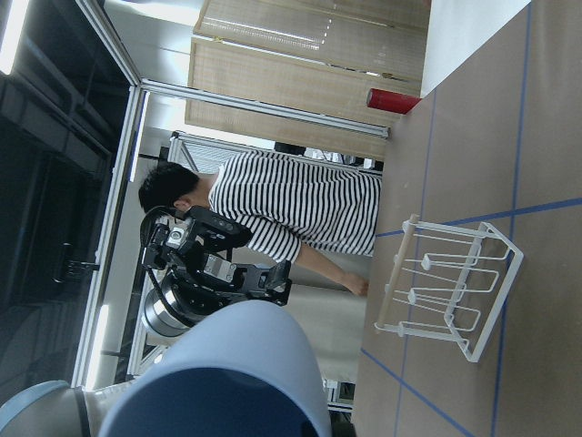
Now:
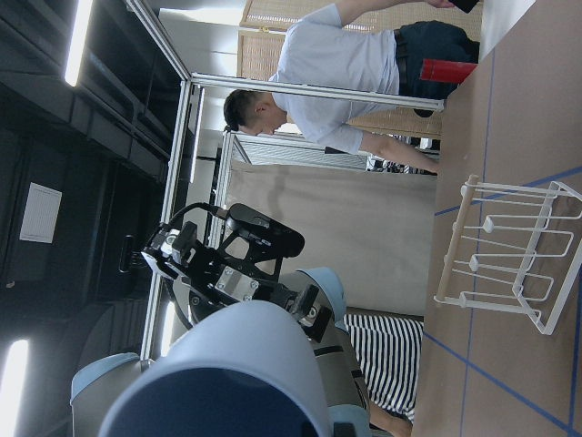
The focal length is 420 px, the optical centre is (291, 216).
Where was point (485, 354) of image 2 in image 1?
[417, 374]
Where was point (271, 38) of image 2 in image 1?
[225, 49]
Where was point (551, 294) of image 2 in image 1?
[478, 325]
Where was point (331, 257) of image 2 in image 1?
hidden
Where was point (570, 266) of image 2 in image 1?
[495, 301]
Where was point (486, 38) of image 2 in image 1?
[429, 74]
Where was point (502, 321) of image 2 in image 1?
[433, 345]
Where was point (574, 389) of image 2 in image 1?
[493, 414]
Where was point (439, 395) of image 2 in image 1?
[373, 410]
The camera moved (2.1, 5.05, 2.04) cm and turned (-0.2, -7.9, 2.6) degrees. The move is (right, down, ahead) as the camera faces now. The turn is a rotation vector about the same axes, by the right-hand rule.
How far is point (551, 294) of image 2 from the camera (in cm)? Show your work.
Same point in image 1: (478, 325)
Lens distortion: small
With the camera's turn undone = (478, 325) rotated by (0.2, 7.9, -2.6) degrees = (557, 321)
Disparity in y = 321 - 294 = 27 px
Pixels from centre = 321 - 216 = 105 px
Depth = (focal length * move down - pixels from centre * move ahead) / disparity = (420 * 5.05 - 105 * 2.04) / 27 = (2121 - 214.2) / 27 = 1906.8 / 27 = 70.6 cm
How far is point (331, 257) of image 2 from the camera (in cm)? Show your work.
Same point in image 1: hidden, so can't triangulate
Depth: about 203.4 cm
